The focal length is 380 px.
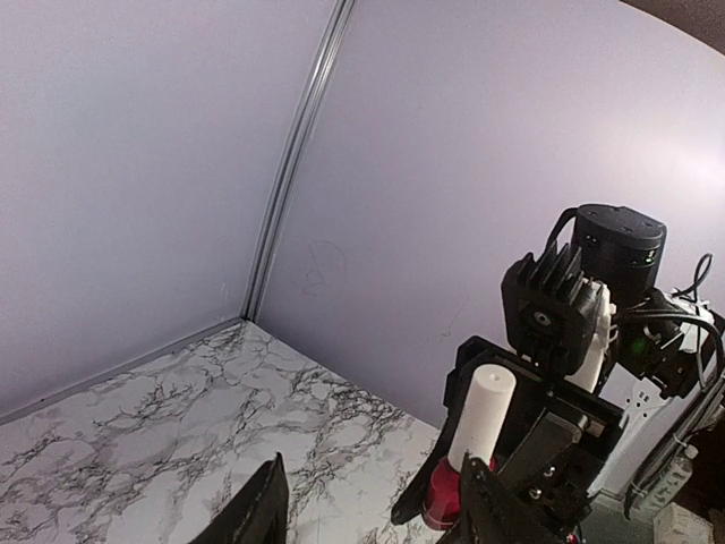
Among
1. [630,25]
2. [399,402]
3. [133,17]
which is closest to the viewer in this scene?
[133,17]

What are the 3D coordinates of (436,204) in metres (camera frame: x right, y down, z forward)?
(0.128, -0.143, 0.715)

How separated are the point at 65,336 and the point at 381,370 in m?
0.624

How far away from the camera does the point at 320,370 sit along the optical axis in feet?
2.632

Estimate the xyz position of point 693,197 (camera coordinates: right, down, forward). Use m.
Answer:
(0.589, -0.148, 0.512)

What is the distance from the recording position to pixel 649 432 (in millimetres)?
618

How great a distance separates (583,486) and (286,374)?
0.655m

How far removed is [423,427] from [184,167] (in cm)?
65.9

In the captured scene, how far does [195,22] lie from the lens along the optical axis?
44.2 centimetres

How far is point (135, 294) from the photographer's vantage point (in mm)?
579

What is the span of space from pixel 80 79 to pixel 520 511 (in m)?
0.563

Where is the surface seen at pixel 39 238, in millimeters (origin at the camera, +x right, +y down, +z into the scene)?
(-441, -55, 377)

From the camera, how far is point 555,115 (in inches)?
23.39

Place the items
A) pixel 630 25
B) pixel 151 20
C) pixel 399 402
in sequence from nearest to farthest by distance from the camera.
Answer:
1. pixel 151 20
2. pixel 630 25
3. pixel 399 402

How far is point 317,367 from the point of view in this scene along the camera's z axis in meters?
0.805

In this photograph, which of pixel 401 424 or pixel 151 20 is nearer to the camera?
pixel 151 20

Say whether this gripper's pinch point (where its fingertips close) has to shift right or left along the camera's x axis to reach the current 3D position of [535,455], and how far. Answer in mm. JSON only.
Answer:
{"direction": "right", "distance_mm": 72}

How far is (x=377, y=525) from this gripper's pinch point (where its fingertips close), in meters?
0.490

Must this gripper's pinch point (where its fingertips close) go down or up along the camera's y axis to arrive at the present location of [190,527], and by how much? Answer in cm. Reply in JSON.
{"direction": "down", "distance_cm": 25.7}

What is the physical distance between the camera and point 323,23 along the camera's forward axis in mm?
687

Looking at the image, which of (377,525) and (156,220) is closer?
(377,525)

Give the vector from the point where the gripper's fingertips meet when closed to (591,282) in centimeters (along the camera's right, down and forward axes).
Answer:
(7.8, -5.2, 2.8)

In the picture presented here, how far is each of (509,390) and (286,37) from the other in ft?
2.422

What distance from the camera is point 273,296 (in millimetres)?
905

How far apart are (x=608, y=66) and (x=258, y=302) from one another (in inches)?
36.25

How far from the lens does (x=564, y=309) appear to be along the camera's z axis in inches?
4.67

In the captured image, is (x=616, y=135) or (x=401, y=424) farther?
(x=401, y=424)
